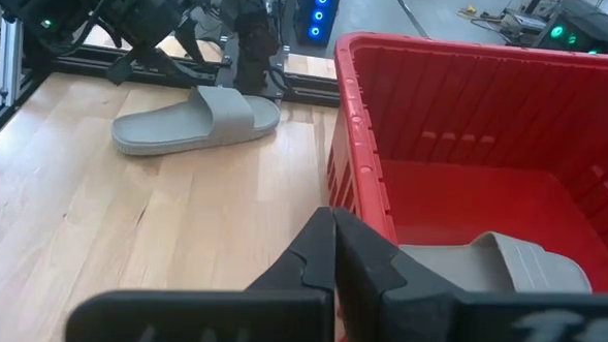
If you measured from the camera, would point (454, 7) or point (233, 128) be closer? point (233, 128)
What's the z-distance of point (99, 283) from the camera? 35.7 centimetres
point (449, 83) further from lens than point (470, 278) yes
Tell me the distance from the viewpoint to point (498, 156). 55.9 centimetres
How far does the camera sit from point (393, 28)? 317.4 centimetres
